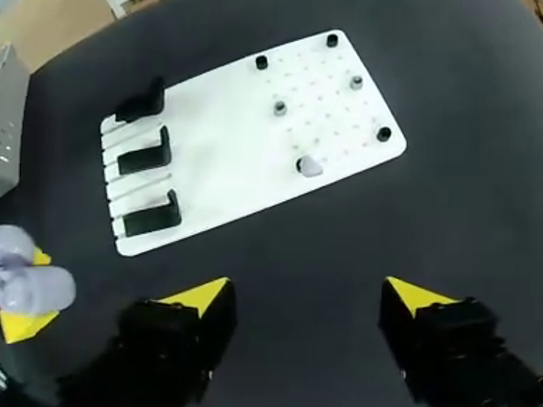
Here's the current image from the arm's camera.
Query: Can you tell how far the spot at (373, 57) is from the camera?
Result: 0.278 metres
Query: Are the camera and the spot at (471, 273) separated by more than 0.39 metres?
Result: No
Query: what depth is the spot at (502, 235) at
Result: 0.227 metres
Query: The spot at (341, 24) vs the spot at (379, 137), which is nearer the lens?
Result: The spot at (379, 137)
Query: Tell me how far into the scene the spot at (315, 62) sits, measured from the camera.
Result: 0.279 metres
